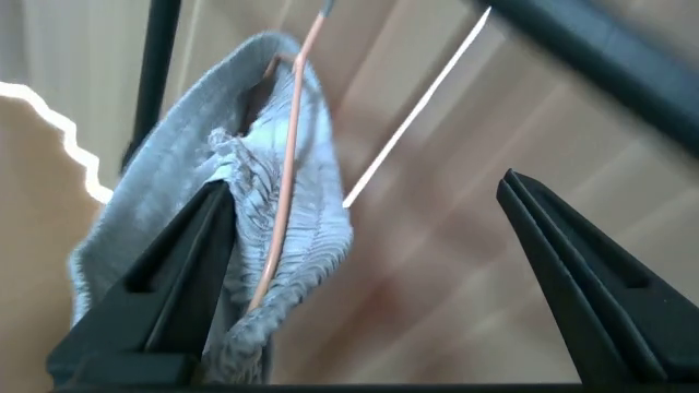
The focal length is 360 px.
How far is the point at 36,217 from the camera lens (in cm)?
93.0

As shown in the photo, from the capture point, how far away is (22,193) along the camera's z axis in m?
0.95

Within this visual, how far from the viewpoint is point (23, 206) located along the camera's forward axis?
0.93m

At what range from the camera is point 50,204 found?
37.90 inches

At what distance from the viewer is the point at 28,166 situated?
980mm

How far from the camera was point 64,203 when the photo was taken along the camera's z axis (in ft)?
3.22

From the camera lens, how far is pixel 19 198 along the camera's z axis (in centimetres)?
94.0

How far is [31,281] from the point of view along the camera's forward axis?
2.767 feet

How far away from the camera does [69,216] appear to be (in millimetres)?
963
